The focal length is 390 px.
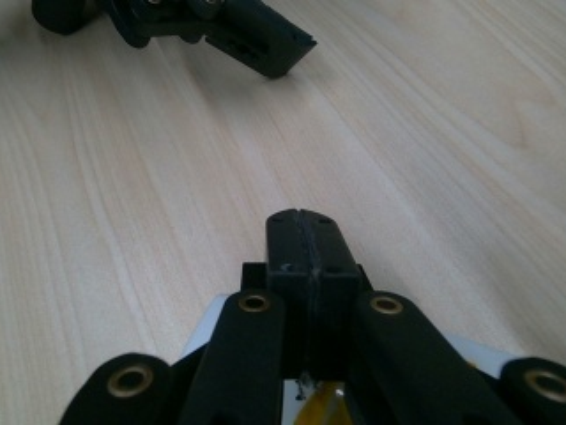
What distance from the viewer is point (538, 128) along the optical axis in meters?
0.150

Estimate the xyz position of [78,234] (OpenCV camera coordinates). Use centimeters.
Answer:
(-8.6, 0.9, 15.5)

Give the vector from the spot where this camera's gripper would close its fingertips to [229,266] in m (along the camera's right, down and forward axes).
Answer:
(-0.022, 0.014, 0.029)

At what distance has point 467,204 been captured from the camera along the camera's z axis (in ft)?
0.462

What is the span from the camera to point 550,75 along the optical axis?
0.159m

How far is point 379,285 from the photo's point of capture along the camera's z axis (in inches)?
5.23

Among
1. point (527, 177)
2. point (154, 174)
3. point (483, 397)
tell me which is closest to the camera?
point (483, 397)

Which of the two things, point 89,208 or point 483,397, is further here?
point 89,208

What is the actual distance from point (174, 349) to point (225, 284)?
0.028 m

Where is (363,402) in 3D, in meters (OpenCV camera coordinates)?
(0.014, 0.033, 0.068)

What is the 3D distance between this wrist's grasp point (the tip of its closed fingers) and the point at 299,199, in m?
0.039

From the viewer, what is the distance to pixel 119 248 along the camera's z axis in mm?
150

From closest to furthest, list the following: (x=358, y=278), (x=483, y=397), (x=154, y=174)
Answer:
(x=483, y=397) → (x=358, y=278) → (x=154, y=174)

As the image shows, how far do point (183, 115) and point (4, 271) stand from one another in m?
0.101

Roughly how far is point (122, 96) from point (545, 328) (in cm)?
19.5

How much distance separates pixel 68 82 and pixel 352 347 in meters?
0.199

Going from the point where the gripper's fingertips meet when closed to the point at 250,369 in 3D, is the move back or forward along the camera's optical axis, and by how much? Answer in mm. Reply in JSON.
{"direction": "back", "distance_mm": 58}

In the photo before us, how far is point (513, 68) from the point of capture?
0.162m

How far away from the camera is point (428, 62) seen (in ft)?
0.555

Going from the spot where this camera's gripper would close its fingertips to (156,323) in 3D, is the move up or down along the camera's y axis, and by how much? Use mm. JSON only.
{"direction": "down", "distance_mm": 33}

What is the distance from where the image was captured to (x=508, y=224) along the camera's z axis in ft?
0.447

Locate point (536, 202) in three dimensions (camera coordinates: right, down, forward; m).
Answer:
(0.088, -0.003, 0.138)

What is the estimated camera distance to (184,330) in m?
0.134

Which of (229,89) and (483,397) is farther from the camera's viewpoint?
(229,89)

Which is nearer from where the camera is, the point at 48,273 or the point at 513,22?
the point at 48,273

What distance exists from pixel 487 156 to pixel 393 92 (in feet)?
0.149

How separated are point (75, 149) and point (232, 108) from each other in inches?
3.03
